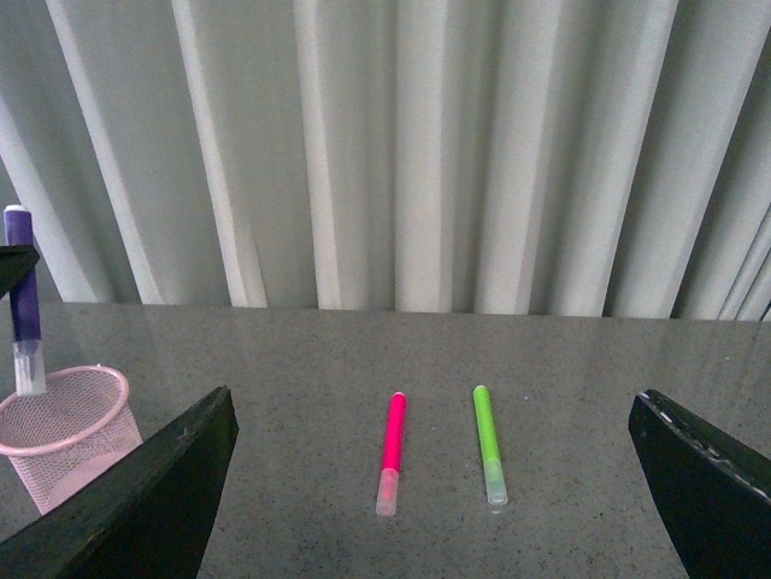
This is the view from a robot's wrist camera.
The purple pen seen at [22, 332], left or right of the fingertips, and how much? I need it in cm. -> Just about 21.4 cm to the left.
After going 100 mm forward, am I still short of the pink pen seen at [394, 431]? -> yes
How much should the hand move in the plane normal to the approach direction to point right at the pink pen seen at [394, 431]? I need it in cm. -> Move the gripper 0.1 cm to the left and 25.9 cm down.
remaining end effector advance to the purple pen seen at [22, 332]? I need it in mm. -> I'd say 145 mm.
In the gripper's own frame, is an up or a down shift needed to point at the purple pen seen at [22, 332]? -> The gripper should go down.
